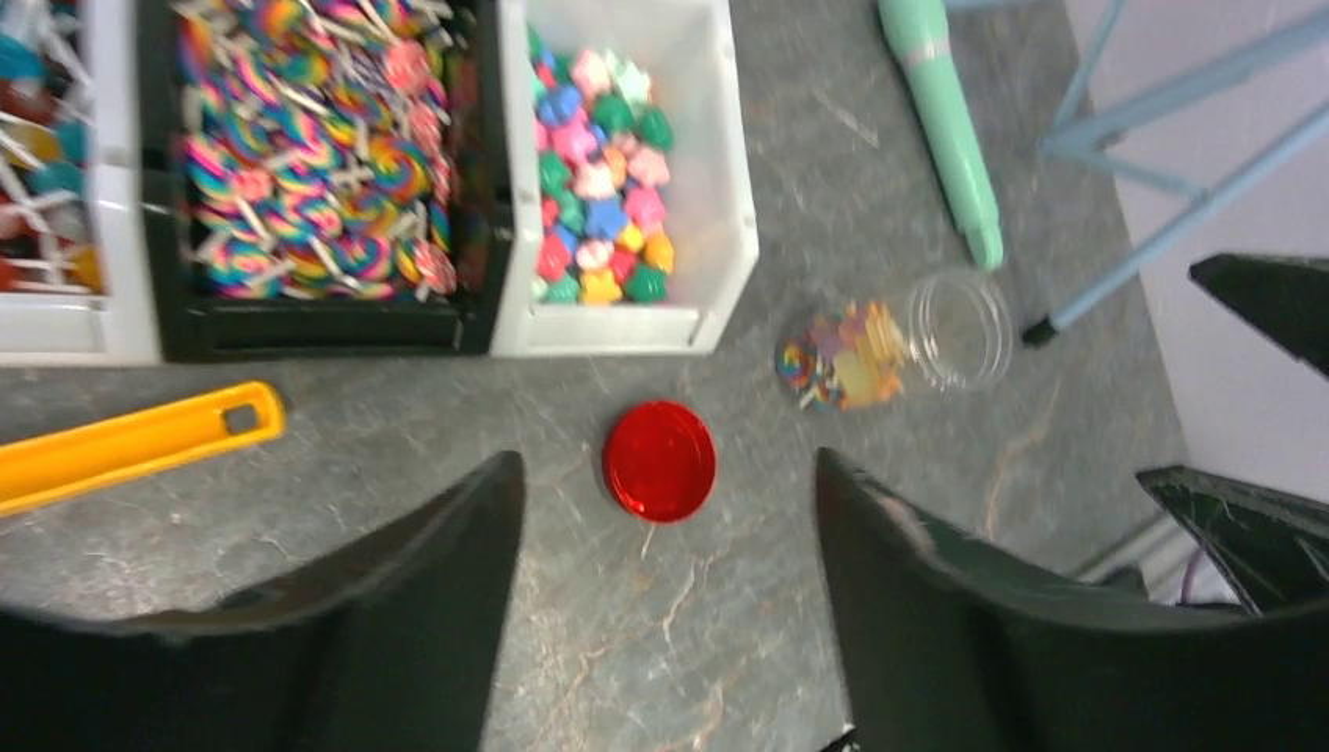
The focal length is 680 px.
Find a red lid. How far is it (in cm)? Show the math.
Position in the image: (657, 447)
Endpoints: (626, 508), (695, 415)
Span in pixels = sqrt((695 - 626)**2 + (508 - 415)**2) = 116 px
True span ~ 6.4 cm
Distance = focal length * true span / span in pixels = 680 * 6.4 / 116 = 37.5 cm
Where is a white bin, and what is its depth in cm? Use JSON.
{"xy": [624, 325], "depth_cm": 32.8}
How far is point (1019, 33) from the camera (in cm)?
63.8
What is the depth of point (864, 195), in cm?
48.9
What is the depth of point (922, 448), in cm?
48.1
